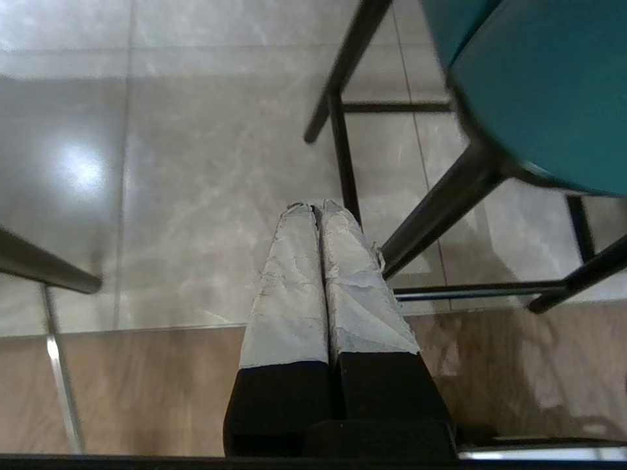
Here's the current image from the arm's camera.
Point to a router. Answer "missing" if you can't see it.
missing
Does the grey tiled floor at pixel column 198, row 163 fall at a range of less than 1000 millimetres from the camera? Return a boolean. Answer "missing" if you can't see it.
True
